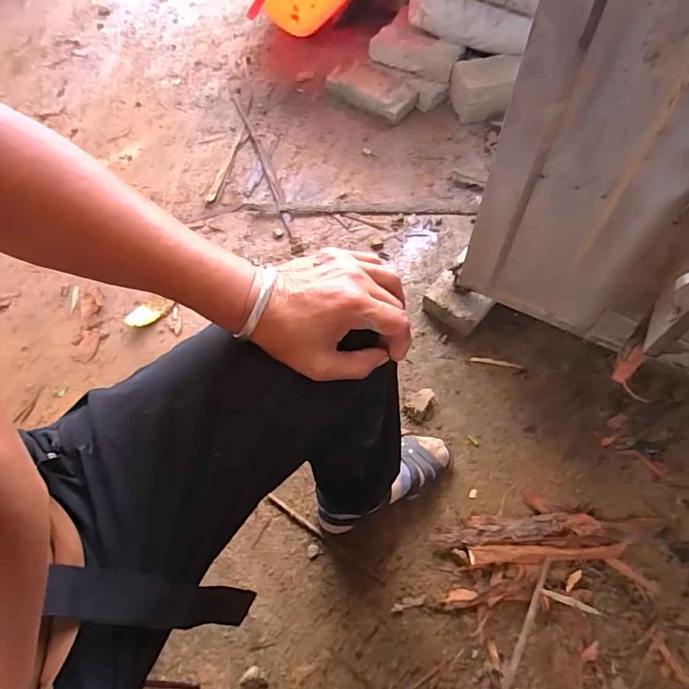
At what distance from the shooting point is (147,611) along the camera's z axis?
13.63 inches

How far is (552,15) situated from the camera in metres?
0.48

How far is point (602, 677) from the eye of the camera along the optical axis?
2.101 ft

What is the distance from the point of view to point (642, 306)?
684 millimetres

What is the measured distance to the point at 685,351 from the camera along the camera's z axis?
71.1 cm

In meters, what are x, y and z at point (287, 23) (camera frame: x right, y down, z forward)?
(-0.154, -0.868, 1.296)

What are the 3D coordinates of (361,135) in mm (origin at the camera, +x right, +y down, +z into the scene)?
(45, -550, 1264)

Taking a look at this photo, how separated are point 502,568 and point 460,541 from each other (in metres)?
0.07

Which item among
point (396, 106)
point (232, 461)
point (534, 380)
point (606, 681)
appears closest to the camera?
point (232, 461)

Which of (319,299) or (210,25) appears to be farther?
(210,25)

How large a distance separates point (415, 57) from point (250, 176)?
54.4 cm

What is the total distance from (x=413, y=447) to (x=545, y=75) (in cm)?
53.4

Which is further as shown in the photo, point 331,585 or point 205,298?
point 331,585

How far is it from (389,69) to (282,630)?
132.8 centimetres

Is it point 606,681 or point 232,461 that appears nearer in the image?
point 232,461

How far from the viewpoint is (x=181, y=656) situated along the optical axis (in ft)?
2.21

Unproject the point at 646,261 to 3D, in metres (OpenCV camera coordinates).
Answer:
(0.399, -0.109, 0.634)

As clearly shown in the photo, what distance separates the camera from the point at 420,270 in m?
1.02

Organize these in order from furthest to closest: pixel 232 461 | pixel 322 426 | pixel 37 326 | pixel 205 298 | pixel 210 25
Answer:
pixel 210 25
pixel 37 326
pixel 322 426
pixel 232 461
pixel 205 298

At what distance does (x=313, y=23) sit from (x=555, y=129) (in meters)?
0.99

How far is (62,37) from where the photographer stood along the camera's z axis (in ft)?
5.08

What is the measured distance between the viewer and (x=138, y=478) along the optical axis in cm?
38.6

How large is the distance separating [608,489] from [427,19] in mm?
1161
